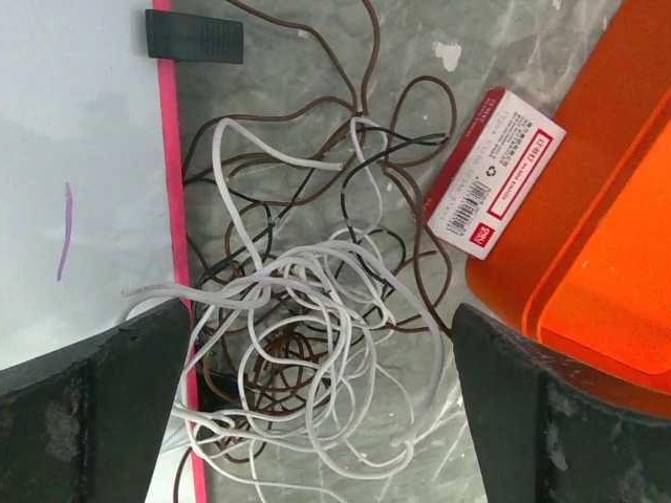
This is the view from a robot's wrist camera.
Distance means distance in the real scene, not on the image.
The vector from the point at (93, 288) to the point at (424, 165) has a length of 14.5 centimeters.
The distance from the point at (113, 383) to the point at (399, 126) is 15.4 centimeters.
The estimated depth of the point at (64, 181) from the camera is 13.0 centimeters.
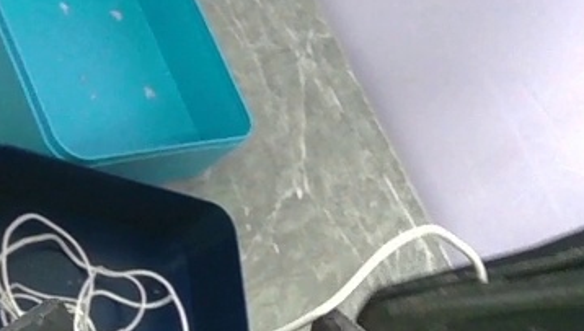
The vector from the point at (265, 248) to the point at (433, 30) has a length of 37.6 centimeters.
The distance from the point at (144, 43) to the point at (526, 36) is 41.0 centimeters.
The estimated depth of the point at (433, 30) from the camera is 82.7 centimeters.
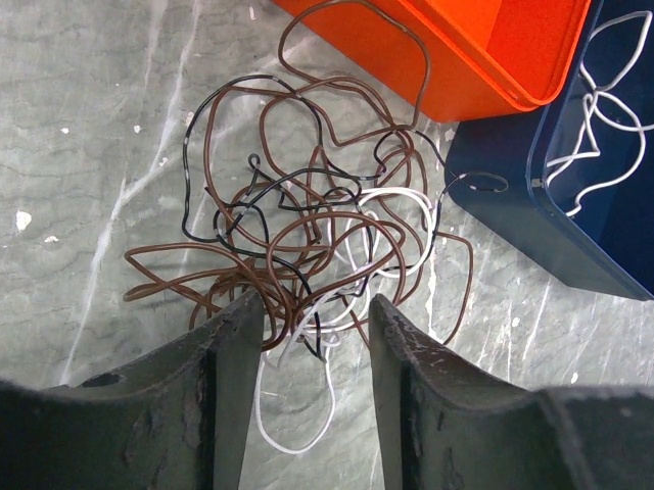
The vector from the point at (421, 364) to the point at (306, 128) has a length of 14.0 centimeters.
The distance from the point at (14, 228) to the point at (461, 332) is 23.4 centimeters.
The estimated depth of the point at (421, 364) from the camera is 8.5 centimeters.
